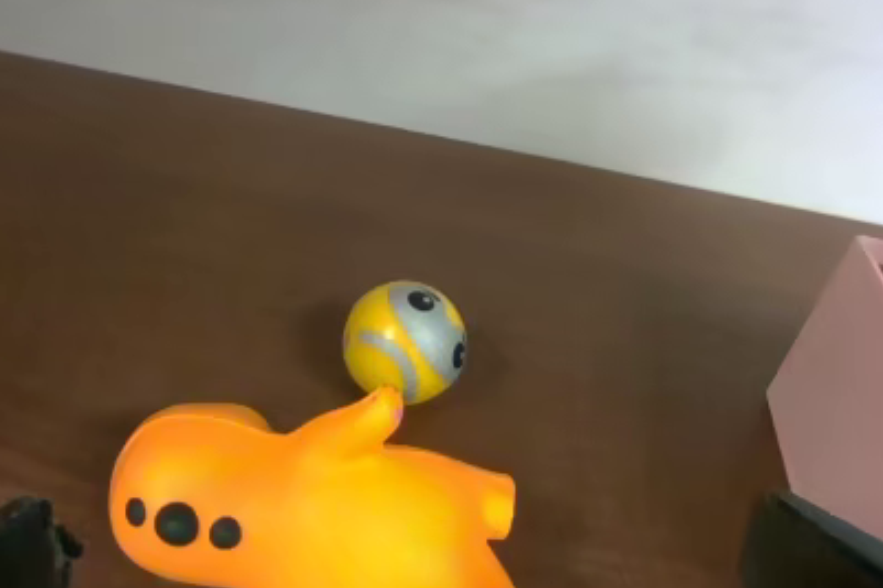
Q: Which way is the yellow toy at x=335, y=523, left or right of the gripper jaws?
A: left
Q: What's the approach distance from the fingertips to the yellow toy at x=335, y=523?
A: 0.10 meters
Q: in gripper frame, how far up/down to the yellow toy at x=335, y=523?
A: down 0.09 meters
